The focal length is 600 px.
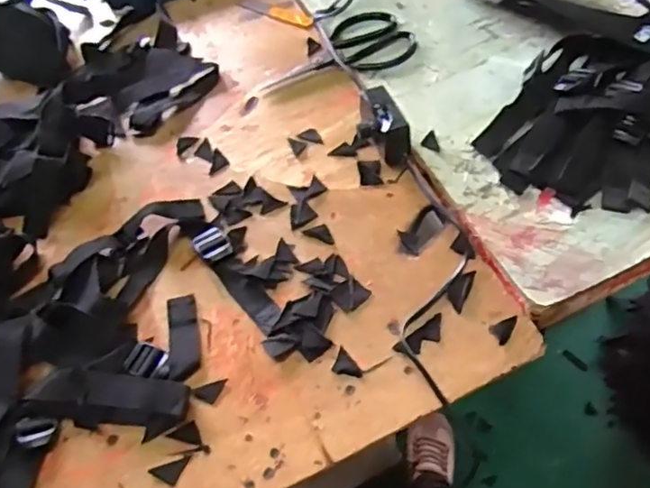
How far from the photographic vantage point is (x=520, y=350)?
1.606 ft

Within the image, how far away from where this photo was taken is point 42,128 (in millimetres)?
654

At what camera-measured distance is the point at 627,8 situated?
2.284 feet

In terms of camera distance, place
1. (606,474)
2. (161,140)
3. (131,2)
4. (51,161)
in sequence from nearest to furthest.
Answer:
(51,161), (161,140), (131,2), (606,474)

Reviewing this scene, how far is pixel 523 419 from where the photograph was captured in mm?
1116

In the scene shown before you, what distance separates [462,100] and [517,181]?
0.133 metres

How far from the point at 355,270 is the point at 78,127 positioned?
0.374 metres

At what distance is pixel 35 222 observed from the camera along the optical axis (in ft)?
2.144

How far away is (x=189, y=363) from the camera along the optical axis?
52.9cm

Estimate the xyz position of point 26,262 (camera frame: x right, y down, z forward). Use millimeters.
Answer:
(-293, 20, 635)

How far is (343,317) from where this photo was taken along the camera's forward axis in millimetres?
529

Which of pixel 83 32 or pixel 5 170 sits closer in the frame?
pixel 5 170

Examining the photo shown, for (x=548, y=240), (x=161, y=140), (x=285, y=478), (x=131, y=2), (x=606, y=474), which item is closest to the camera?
(x=285, y=478)

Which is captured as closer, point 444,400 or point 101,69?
point 444,400

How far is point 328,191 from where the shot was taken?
2.007 ft

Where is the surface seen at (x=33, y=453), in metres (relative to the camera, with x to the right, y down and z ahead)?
(-0.232, 0.170, 0.507)

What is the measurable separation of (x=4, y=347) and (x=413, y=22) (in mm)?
551

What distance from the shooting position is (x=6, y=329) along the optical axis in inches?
22.07

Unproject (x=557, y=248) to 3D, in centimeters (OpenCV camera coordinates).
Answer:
(20.9, 0.4, 52.1)

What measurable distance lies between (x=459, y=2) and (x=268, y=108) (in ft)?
0.905

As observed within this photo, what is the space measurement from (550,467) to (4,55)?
3.567ft

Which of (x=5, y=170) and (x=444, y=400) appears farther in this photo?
(x=5, y=170)

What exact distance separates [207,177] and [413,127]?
0.220m
